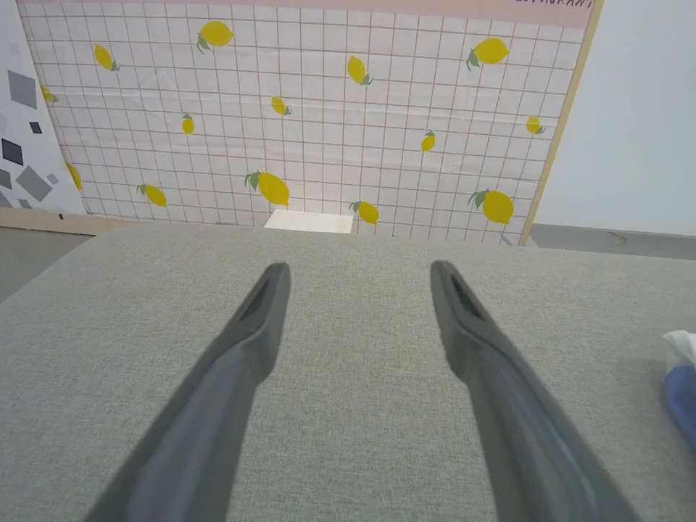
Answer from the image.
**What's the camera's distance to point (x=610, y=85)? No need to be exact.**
About 36in

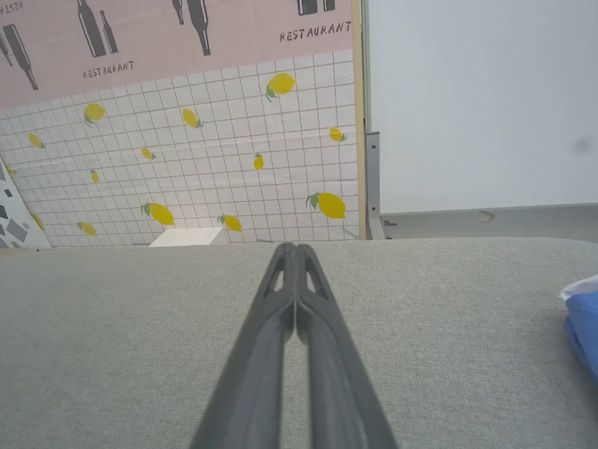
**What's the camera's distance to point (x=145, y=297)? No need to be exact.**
About 15in

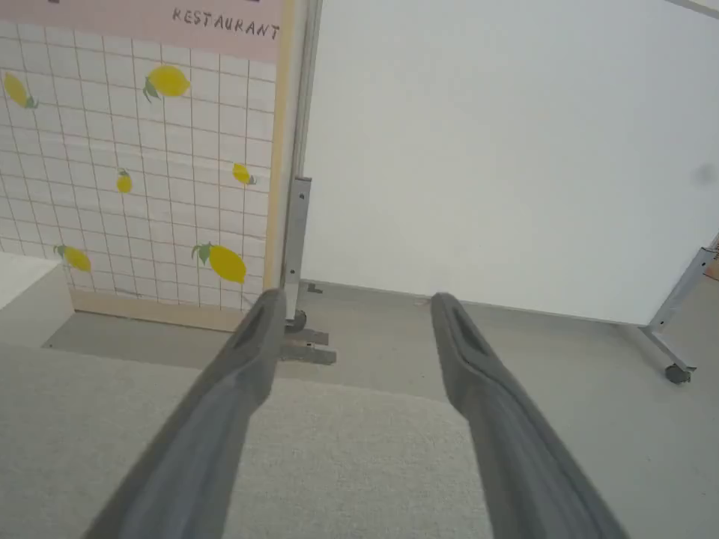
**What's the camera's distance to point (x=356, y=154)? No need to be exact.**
About 35in

